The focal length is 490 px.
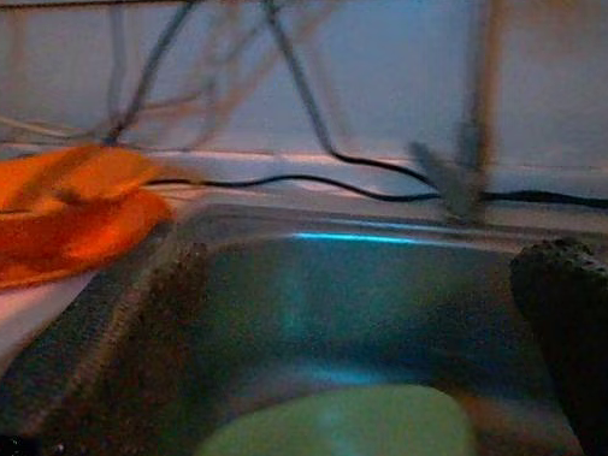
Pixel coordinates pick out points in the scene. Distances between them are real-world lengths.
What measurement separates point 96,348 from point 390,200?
43.9 cm

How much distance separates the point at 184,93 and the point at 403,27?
23.7 centimetres

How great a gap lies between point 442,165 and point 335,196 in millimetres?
142

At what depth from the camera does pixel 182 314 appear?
87mm

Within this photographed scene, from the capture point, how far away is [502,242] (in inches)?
15.79

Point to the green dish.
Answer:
(331, 451)

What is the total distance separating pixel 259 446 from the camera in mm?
421

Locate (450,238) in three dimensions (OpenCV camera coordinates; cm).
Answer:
(12.8, 0.9, 41.4)

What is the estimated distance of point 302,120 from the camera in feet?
1.622

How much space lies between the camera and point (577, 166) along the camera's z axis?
43.4cm

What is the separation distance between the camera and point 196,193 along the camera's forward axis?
0.540 m

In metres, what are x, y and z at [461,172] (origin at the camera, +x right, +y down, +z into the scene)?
(0.131, -0.046, 0.391)

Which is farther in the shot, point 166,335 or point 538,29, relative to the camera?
point 538,29

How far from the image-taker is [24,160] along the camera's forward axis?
49.1cm

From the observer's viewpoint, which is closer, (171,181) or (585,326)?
(585,326)

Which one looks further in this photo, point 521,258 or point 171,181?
point 171,181

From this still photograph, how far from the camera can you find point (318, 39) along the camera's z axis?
1.456 feet

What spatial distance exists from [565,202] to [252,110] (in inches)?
12.67
